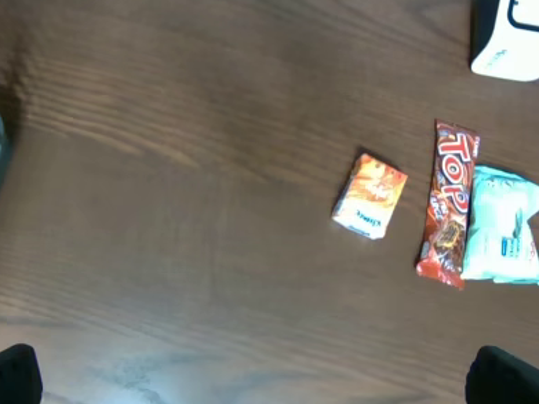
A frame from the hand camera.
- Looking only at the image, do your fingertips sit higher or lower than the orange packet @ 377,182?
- Lower
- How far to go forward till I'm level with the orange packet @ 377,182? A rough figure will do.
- 36 centimetres
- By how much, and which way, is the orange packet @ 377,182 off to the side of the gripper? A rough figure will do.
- Right by 13 centimetres
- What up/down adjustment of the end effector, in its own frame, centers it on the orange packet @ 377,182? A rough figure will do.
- Down by 10 centimetres
